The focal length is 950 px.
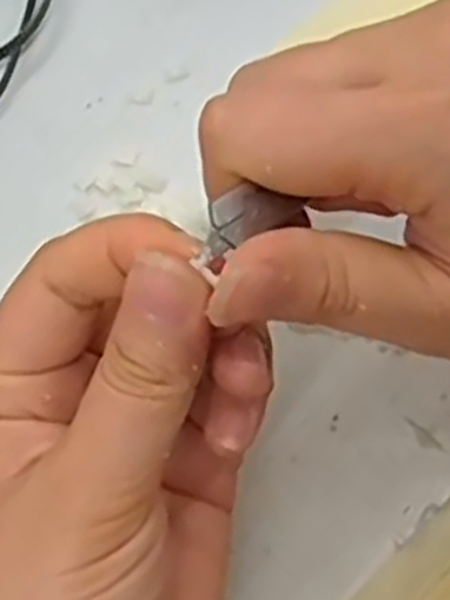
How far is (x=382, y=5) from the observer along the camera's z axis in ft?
1.02

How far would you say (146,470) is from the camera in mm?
187

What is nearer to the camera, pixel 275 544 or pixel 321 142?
pixel 321 142

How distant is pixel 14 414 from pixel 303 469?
3.86 inches

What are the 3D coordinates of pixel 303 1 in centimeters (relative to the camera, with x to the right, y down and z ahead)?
(2.6, -10.0, 31.1)

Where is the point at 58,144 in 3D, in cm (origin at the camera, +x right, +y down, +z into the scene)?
(-5.3, -4.9, 29.5)

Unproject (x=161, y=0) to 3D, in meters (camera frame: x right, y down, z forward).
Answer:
(-0.021, -0.100, 0.310)

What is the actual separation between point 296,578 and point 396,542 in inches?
1.15

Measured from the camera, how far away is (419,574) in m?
0.26

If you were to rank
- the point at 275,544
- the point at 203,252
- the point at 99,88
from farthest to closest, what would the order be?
the point at 99,88, the point at 275,544, the point at 203,252

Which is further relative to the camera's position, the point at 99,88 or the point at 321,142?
the point at 99,88

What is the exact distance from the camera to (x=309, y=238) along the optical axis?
0.18 meters

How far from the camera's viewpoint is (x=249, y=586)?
0.27m

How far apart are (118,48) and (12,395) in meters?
0.14

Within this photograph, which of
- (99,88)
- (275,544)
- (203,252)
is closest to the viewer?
(203,252)

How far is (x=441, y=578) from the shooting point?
263 millimetres

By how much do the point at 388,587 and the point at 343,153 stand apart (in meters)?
0.14

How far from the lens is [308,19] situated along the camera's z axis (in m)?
0.31

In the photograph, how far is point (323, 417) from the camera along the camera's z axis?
0.907ft

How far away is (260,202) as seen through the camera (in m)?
0.19

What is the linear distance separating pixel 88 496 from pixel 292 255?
6.0cm

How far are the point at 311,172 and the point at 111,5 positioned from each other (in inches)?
6.14

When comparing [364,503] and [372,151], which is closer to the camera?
[372,151]
